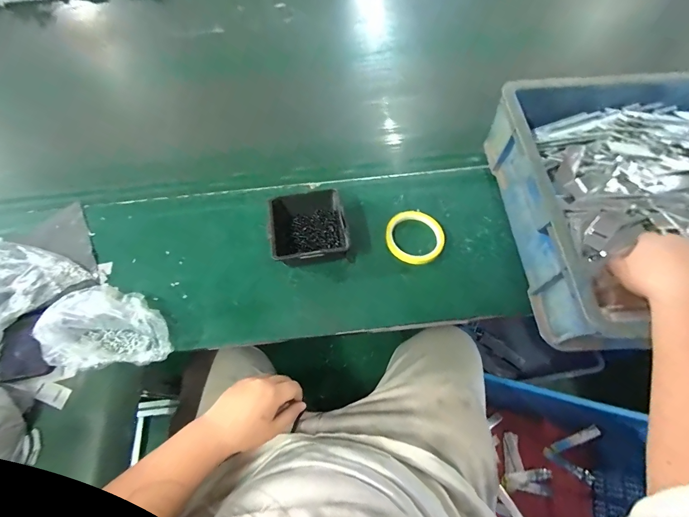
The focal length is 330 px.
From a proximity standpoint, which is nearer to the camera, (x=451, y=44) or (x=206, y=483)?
(x=206, y=483)

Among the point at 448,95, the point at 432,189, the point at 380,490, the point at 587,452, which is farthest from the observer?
the point at 448,95

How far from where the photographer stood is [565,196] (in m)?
0.521

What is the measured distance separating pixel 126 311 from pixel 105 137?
133.5 cm

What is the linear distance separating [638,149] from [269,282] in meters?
0.622

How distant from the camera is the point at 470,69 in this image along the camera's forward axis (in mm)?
1277

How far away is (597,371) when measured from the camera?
3.409ft

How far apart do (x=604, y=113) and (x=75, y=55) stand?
1.532 metres

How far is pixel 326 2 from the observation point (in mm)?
985

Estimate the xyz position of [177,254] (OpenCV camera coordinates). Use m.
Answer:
(-0.292, -0.007, 0.582)

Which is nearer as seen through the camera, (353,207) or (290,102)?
(353,207)

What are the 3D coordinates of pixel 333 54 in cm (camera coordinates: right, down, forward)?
(-3.1, -58.7, 95.9)

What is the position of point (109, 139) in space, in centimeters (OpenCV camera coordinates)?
(-102.9, -52.2, 145.7)

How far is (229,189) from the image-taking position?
633 millimetres

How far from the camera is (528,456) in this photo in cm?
102.6

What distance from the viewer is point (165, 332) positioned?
1.598 ft

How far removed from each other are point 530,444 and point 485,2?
4.756 ft

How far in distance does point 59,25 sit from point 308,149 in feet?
3.245

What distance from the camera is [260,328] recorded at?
20.69 inches

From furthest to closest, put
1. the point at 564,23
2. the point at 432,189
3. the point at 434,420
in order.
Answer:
1. the point at 564,23
2. the point at 432,189
3. the point at 434,420

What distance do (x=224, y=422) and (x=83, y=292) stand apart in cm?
28.6

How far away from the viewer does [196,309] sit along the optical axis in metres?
0.517

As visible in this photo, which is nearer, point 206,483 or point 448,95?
point 206,483
